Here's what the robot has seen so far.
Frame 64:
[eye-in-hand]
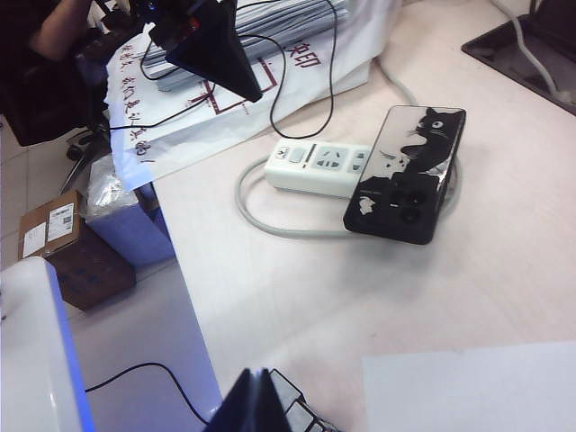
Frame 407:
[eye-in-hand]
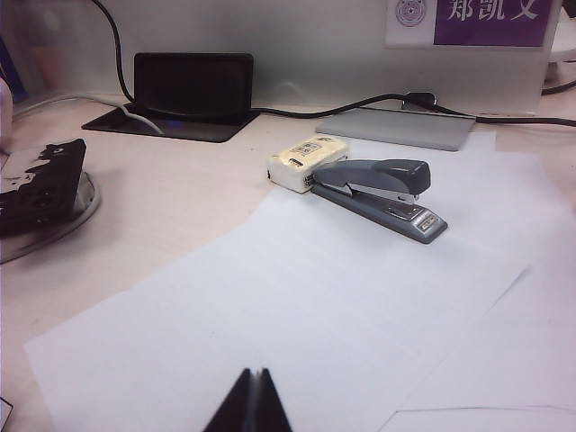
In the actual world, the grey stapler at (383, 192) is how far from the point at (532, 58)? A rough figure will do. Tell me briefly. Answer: Somewhere around 292 mm.
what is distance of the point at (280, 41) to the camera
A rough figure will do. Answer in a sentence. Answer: It's roughly 600 mm from the lens.
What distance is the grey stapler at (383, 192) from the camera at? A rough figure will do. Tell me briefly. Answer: 356 mm.
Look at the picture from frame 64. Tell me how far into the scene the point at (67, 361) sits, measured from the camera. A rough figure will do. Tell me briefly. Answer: Estimated at 428 mm.
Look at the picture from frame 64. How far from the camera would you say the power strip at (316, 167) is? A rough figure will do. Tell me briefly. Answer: Somewhere near 444 mm.
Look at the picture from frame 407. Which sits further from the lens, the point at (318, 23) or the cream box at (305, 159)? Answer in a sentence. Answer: The point at (318, 23) is further away.
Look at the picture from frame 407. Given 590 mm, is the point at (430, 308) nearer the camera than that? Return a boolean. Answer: True
